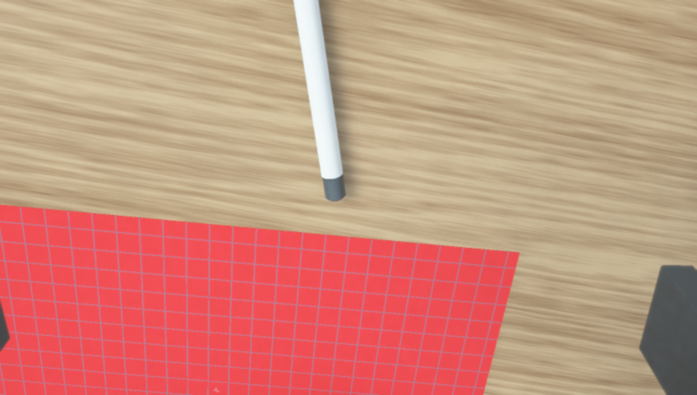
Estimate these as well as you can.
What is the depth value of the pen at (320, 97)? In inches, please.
Maybe 8.2 inches.

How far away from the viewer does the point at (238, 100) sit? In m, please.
0.216 meters, roughly.

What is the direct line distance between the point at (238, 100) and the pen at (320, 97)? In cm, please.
Around 2.8 centimeters, point to point.

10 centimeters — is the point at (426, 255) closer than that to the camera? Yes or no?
no

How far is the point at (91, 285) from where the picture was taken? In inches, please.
Looks like 9.8 inches.

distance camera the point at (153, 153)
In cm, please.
Maybe 22.5 centimeters.

